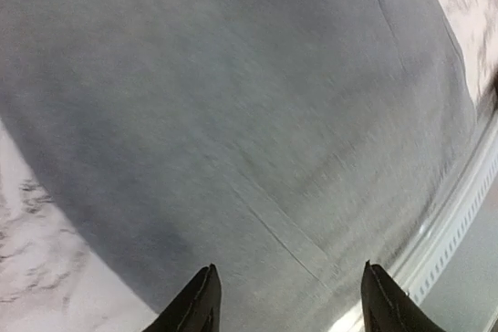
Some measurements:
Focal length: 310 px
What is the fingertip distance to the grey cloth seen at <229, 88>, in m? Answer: roughly 0.105 m
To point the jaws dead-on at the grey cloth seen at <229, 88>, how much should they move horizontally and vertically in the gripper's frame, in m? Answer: 0.033 m to the left, 0.036 m up
